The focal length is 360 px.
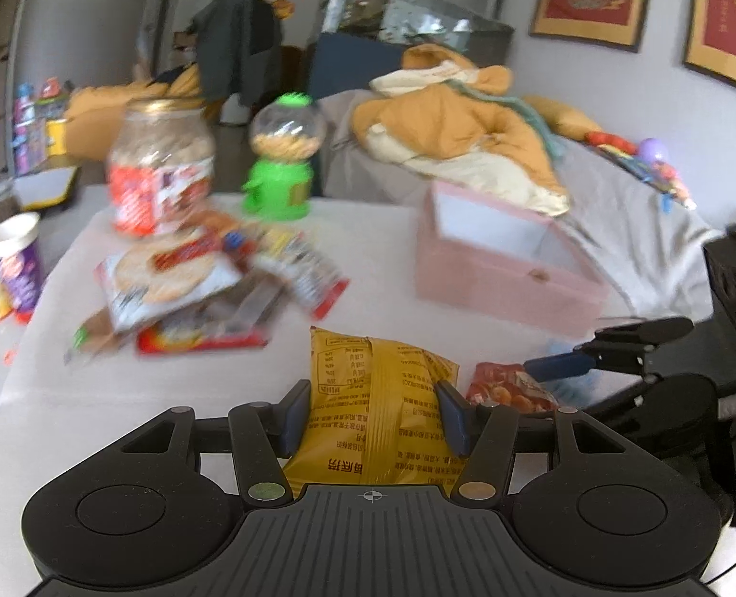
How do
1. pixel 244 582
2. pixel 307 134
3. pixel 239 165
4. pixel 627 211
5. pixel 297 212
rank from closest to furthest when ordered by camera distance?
1. pixel 244 582
2. pixel 307 134
3. pixel 297 212
4. pixel 627 211
5. pixel 239 165

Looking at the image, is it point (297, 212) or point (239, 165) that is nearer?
point (297, 212)

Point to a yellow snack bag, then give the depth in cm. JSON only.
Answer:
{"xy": [375, 407], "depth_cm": 11.9}

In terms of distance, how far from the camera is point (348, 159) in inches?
49.38

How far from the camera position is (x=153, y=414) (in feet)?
0.575

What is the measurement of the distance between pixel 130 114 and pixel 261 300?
0.239 metres

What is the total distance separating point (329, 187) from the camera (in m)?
1.445

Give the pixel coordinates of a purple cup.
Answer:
(17, 264)

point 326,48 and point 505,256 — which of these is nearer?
point 505,256

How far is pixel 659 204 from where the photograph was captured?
0.730m

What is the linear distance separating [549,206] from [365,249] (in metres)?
0.880

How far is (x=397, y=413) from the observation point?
119 millimetres

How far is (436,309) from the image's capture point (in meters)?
0.332

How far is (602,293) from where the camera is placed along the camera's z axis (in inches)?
12.48

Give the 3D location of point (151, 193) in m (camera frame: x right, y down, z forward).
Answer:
(-0.210, -0.103, 0.290)

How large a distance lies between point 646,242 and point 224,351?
1.067 m

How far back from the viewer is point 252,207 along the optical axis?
1.340 ft

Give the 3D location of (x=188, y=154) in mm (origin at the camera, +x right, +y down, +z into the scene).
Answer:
(-179, -144, 303)

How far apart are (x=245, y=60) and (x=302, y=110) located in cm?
106.4
